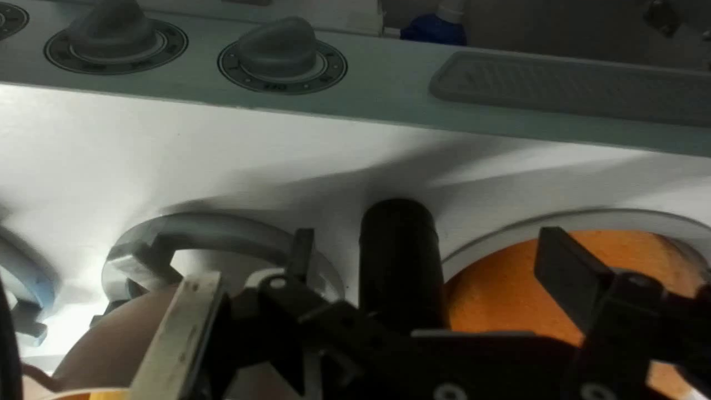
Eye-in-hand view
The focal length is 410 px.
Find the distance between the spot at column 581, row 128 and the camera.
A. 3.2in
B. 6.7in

B. 6.7in

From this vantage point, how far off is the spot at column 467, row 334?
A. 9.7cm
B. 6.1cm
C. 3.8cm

A. 9.7cm

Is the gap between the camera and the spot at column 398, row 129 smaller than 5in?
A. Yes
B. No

B. No

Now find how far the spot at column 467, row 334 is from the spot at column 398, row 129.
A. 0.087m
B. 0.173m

A. 0.087m

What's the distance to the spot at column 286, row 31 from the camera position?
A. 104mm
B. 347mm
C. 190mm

C. 190mm

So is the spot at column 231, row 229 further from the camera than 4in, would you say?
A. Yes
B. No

A. Yes

